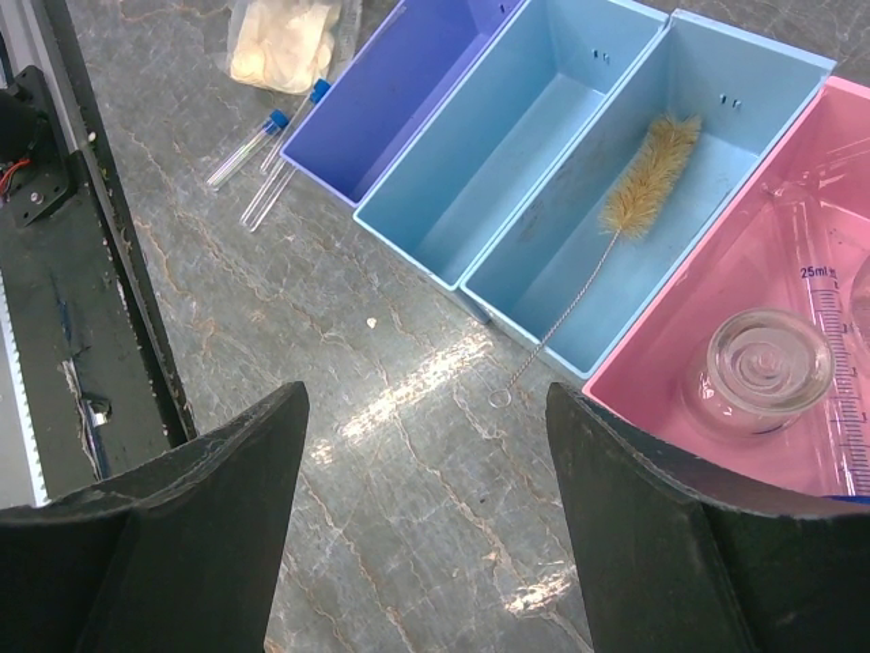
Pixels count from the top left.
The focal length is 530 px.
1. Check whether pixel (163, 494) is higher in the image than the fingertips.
no
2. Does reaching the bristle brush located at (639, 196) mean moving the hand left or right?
right
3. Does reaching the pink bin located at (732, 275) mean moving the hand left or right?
right
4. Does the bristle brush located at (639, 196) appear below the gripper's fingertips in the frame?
no
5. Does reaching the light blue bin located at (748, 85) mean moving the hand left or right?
right
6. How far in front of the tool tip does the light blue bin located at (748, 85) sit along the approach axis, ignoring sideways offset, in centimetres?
16.8 cm
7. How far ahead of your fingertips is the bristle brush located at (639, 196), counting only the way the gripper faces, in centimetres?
14.0 cm
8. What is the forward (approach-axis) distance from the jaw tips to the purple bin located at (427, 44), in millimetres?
284 mm
